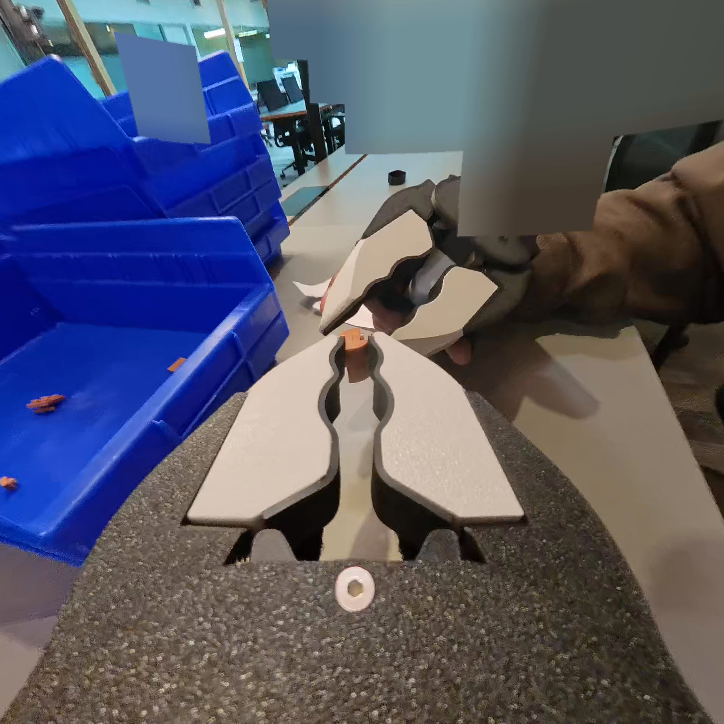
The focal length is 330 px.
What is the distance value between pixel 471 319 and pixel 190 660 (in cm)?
16.4

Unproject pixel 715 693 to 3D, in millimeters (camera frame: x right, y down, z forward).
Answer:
(138, 128, 131)

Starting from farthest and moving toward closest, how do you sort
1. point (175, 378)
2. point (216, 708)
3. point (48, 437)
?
1. point (48, 437)
2. point (175, 378)
3. point (216, 708)

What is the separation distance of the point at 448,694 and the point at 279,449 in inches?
2.02

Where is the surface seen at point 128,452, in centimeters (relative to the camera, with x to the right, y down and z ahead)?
(-11.3, 4.3, 16.2)

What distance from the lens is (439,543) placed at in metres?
0.059

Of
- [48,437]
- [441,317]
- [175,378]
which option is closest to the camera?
[441,317]

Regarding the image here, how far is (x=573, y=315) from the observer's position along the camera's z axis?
0.962 feet

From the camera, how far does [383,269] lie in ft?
0.566

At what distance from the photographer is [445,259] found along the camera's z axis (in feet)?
0.687

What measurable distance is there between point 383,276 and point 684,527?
0.663 feet

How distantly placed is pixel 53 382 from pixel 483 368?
370mm

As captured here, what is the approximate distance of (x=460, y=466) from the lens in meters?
0.073

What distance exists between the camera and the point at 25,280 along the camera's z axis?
0.339 meters

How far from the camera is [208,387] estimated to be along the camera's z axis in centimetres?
20.9

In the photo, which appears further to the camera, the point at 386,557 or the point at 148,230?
the point at 148,230

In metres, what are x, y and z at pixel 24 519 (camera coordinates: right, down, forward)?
(-0.198, 0.092, 0.194)

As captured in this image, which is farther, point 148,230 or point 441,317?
point 148,230

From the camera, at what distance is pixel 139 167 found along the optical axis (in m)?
0.261

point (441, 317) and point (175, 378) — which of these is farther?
point (175, 378)

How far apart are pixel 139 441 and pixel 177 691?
0.508 feet

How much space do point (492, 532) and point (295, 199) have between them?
1.077 metres

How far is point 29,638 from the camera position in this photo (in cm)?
17.2
